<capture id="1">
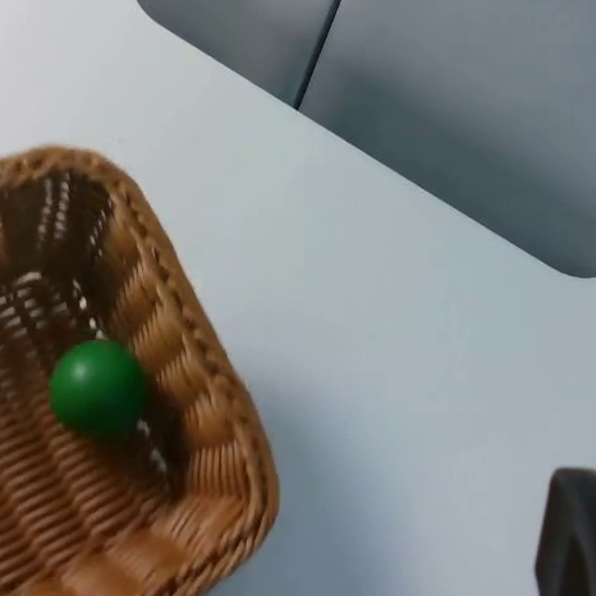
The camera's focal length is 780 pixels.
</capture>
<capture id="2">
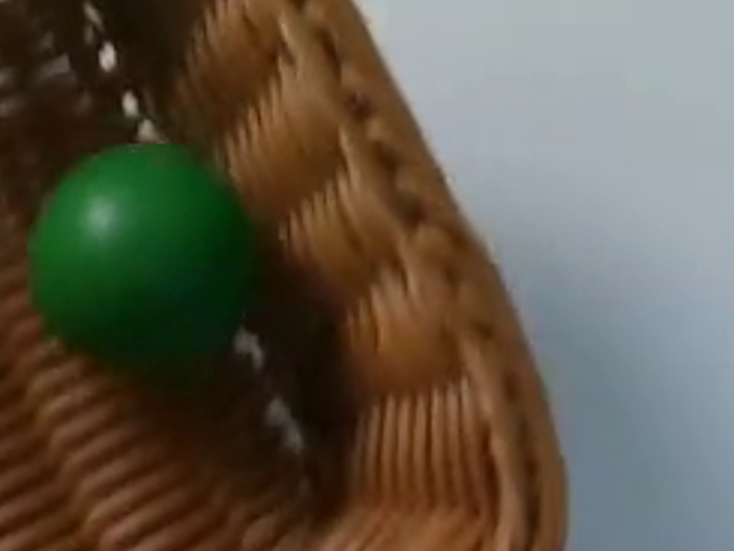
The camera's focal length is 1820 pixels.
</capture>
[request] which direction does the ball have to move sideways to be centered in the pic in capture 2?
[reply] right
